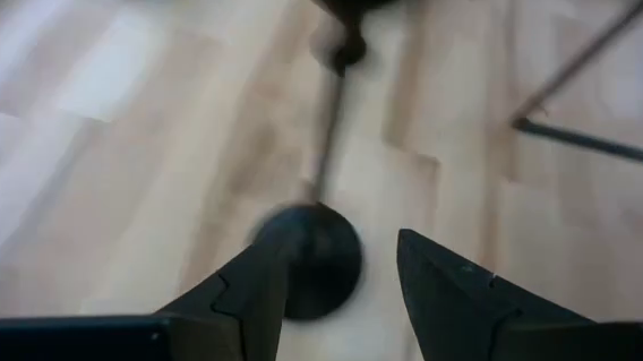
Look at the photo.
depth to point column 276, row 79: 10.7 inches
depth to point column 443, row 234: 9.2 inches
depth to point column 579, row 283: 9.1 inches
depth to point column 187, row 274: 8.0 inches
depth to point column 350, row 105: 10.6 inches
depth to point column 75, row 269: 7.8 inches
